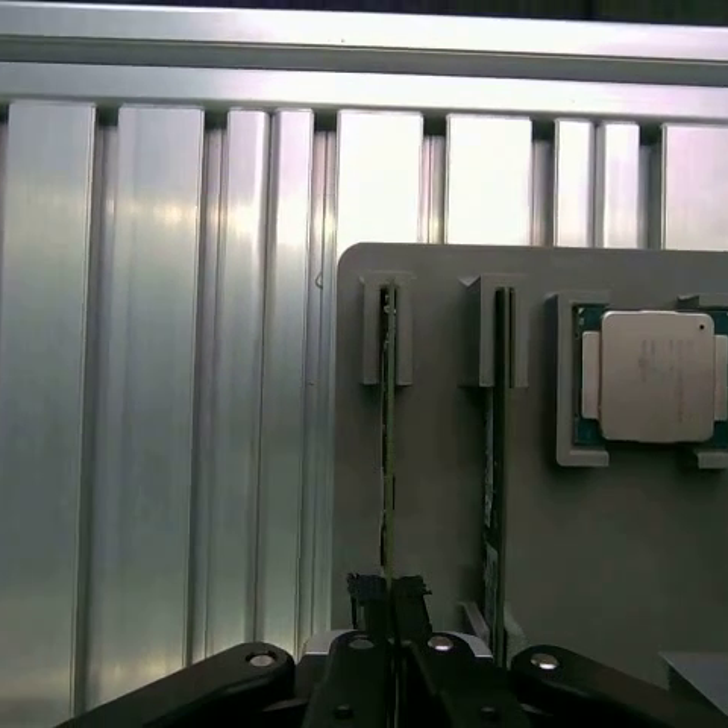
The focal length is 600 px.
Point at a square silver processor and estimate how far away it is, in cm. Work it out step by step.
Position in the image: (657, 355)
Endpoints: (658, 311), (658, 442)
Apparent size = 442 − 311 = 131 px
Physical size ≈ 4.3 cm
Distance from the camera = focal length × physical size / apparent size = 600 × 4.3 / 131 = 19.7 cm
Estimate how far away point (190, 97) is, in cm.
21.5
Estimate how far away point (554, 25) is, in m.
0.218
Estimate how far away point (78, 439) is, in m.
0.211
